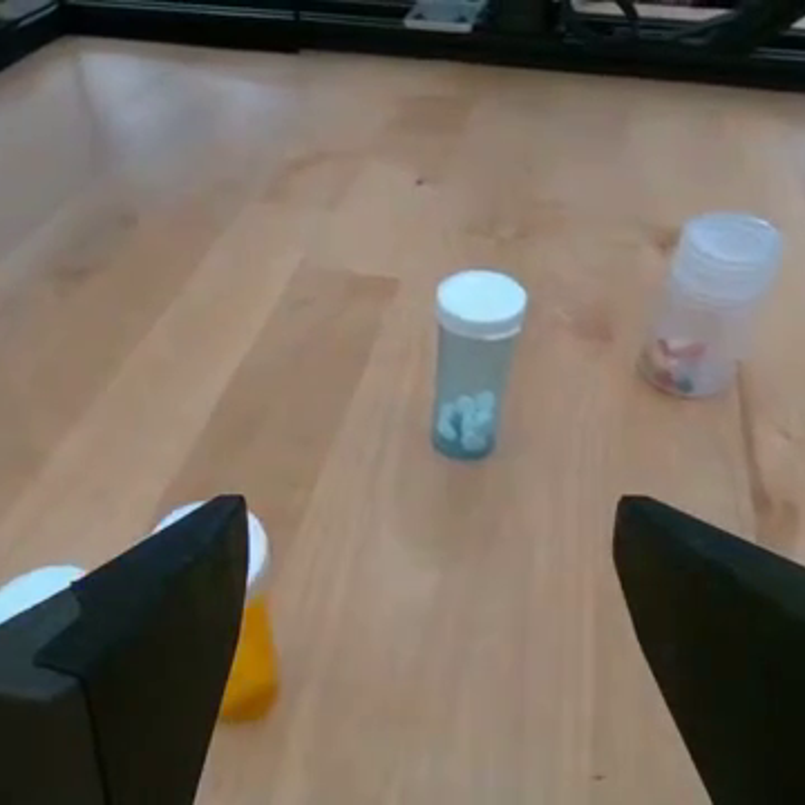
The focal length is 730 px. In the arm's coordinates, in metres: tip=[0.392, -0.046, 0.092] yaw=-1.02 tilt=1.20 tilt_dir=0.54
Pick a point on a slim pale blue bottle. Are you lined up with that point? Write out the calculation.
Slim pale blue bottle: pixel (479, 294)
Where the gripper would land, going straight down: (391, 792)
Offset right in the image ≈ 0.025 m
Offset up in the image ≈ 0.115 m
Image right, in the arm's axes = (cos(yaw), sin(yaw)) = (cos(-1.02), sin(-1.02)) = (0.523, -0.852)
Image up, in the arm's axes = (-sin(yaw), cos(yaw)) = (0.852, 0.523)
Move = offset right × image right + offset up × image up = 0.025 × (0.523, -0.852) + 0.115 × (0.852, 0.523) = (0.111, 0.039) m
New position = tip + move = (0.392, -0.046) + (0.111, 0.039) = (0.503, -0.007) m
Length of the move = √(0.111² + 0.039²) = 0.118 m
Lined up (within 0.02 m)? 0.118 ≥ 0.02, so no
